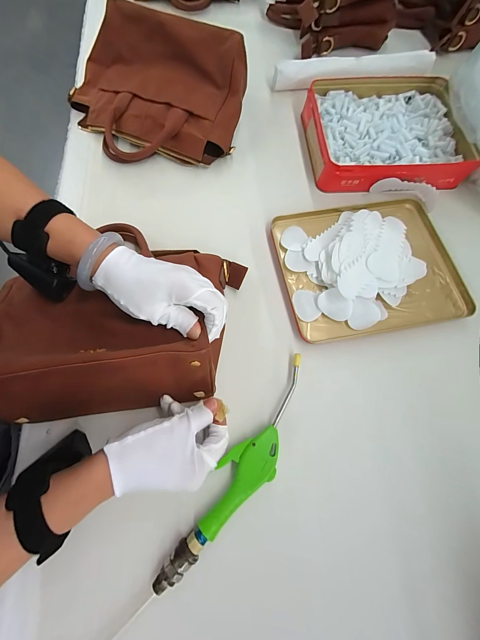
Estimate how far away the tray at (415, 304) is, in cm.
40.9
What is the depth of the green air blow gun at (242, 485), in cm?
32.0
